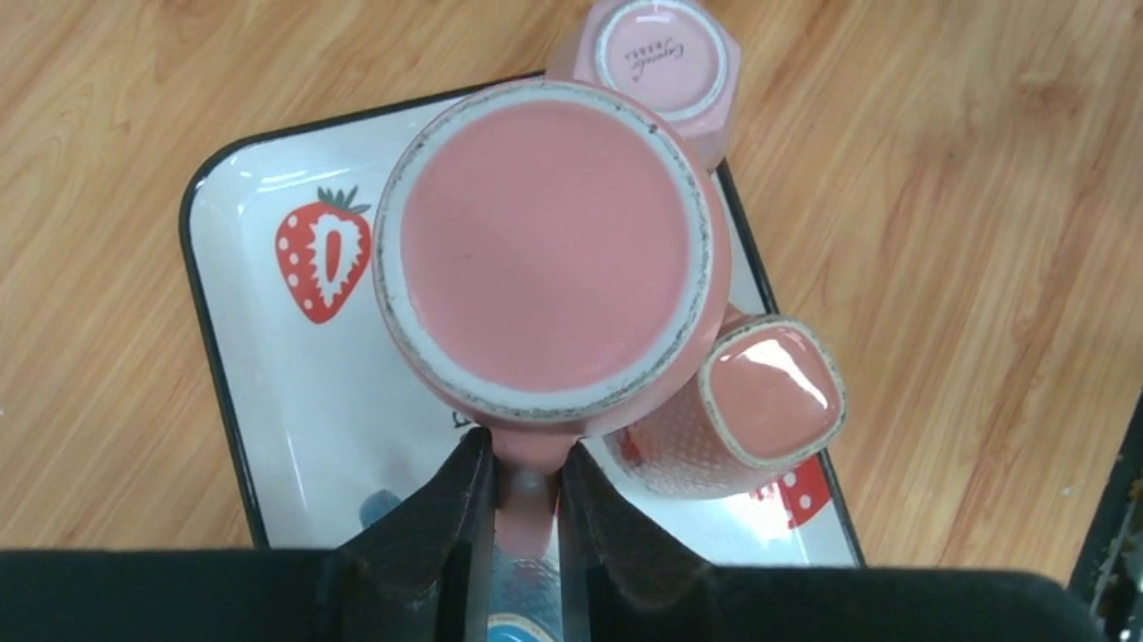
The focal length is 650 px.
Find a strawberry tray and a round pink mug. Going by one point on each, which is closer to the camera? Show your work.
Strawberry tray: pixel (340, 429), depth ~ 30.7 cm
Round pink mug: pixel (554, 251), depth ~ 10.5 cm
Comparison: 10.5 < 30.7
Answer: round pink mug
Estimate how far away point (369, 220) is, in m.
0.322
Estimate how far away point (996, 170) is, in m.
0.363
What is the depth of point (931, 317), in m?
0.347
